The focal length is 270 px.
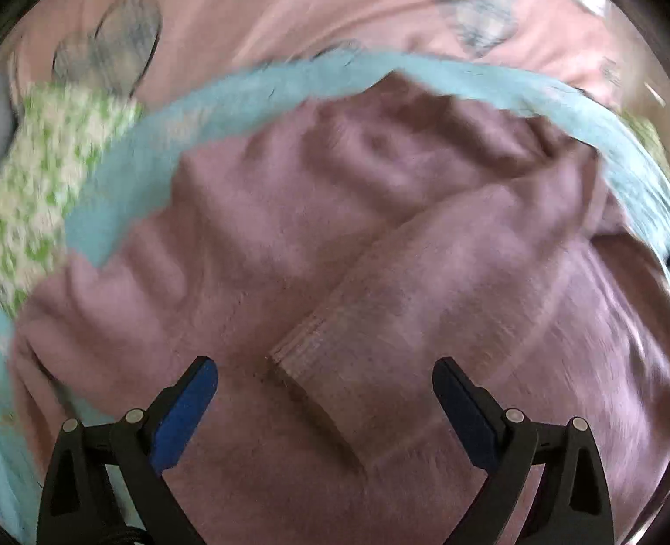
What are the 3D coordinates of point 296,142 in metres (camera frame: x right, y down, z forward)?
(-0.027, -0.095, 0.178)

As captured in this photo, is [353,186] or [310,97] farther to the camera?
[310,97]

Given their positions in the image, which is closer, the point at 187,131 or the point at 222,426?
the point at 222,426

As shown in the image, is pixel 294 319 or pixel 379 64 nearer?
pixel 294 319

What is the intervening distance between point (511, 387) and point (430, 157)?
15.5 centimetres

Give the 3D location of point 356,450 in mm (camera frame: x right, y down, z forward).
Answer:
(10, 74, 94)

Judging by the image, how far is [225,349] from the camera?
0.399 ft

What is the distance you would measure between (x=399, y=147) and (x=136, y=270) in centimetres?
20.5

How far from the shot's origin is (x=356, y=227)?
14.9cm

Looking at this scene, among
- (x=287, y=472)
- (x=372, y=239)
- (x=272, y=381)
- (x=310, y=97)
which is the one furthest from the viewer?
(x=310, y=97)

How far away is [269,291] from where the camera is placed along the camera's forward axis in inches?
5.28

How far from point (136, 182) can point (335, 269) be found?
0.679 ft

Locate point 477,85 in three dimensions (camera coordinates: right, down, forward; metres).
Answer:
(0.168, -0.218, 0.223)

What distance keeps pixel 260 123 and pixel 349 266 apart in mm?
155

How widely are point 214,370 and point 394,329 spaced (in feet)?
0.252

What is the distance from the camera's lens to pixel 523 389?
0.320 feet

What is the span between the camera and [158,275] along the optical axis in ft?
0.479

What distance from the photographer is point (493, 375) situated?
0.101 metres

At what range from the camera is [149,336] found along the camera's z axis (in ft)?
0.402

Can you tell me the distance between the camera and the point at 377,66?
0.230 m

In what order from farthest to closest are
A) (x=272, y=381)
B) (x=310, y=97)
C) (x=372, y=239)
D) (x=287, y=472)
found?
(x=310, y=97) → (x=372, y=239) → (x=272, y=381) → (x=287, y=472)

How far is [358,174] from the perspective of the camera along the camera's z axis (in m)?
0.166

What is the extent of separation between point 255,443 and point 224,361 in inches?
1.70
